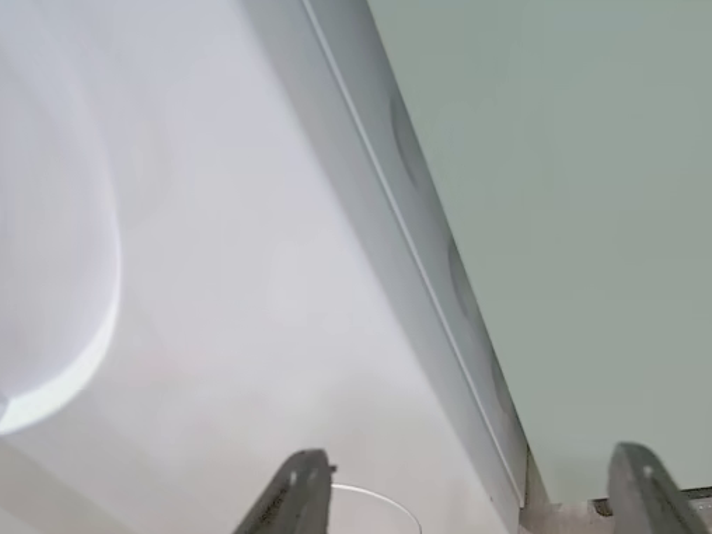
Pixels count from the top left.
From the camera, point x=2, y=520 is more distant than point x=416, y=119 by 279 mm.
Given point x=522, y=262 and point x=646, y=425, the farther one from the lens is point x=646, y=425.
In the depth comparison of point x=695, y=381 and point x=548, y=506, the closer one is point x=695, y=381.
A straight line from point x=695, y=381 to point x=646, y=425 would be 41 mm long.
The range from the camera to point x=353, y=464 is 409 mm.
